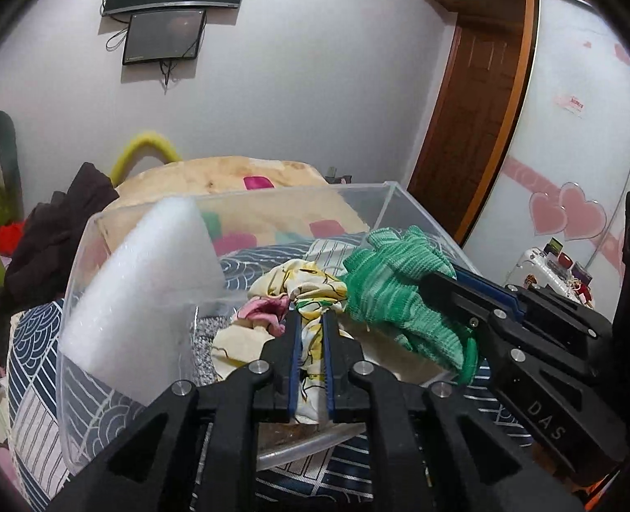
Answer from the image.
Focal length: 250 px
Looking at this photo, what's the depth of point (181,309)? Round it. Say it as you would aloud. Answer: Twelve centimetres.
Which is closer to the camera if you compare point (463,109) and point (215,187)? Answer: Point (215,187).
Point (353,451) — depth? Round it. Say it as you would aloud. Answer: Thirteen centimetres.
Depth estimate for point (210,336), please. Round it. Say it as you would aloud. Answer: Twelve centimetres.
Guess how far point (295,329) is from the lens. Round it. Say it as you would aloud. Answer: Ten centimetres.
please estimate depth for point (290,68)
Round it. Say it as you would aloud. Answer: One hundred eighteen centimetres.
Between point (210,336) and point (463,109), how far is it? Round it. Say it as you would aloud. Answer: Two hundred twenty-four centimetres.
